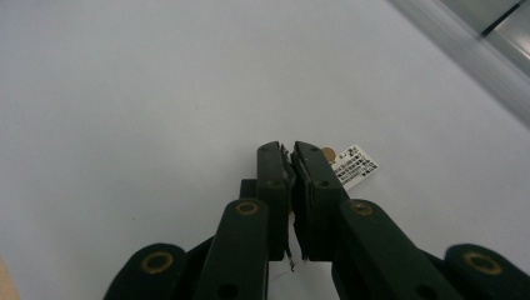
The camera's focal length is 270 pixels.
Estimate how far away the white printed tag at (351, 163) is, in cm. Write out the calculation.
Physical size ≈ 1.5 cm
Endpoints: (343, 151), (363, 179)
Size in the image = √((363 - 343)² + (179 - 151)²) = 34 px
Depth = focal length · physical size / size in the image = 270 · 1.5 / 34 = 11.9 cm
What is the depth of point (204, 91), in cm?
12.6
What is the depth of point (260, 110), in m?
0.123
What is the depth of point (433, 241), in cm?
10.9
